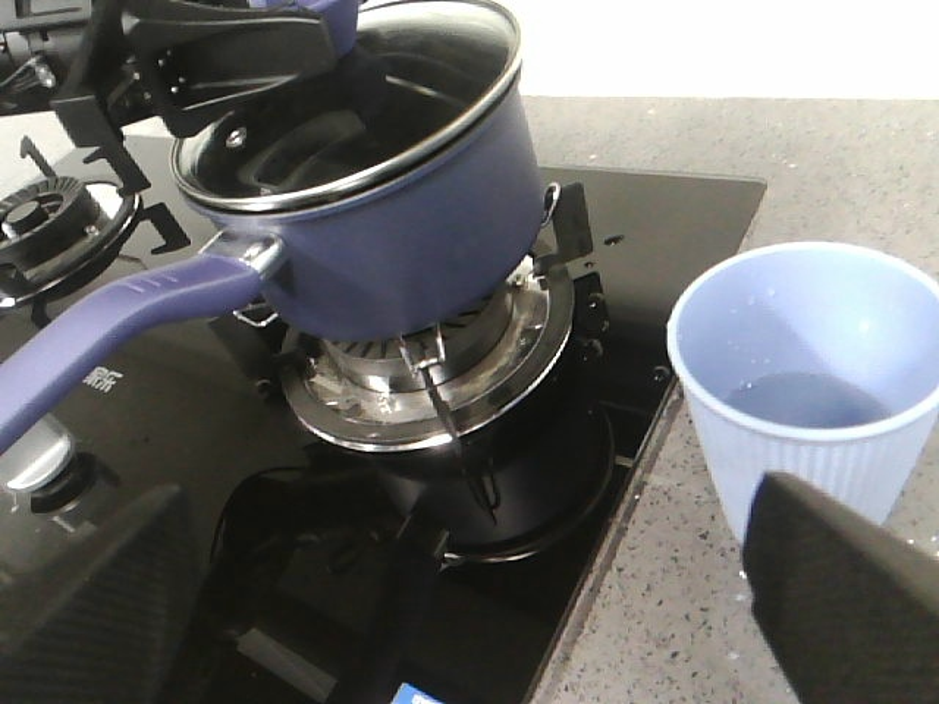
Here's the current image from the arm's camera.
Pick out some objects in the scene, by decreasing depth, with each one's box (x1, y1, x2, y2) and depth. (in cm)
black gas stove: [0, 138, 763, 704], 38.6 cm
light blue cup: [668, 242, 939, 540], 27.4 cm
blue cooking pot: [0, 0, 543, 452], 27.4 cm

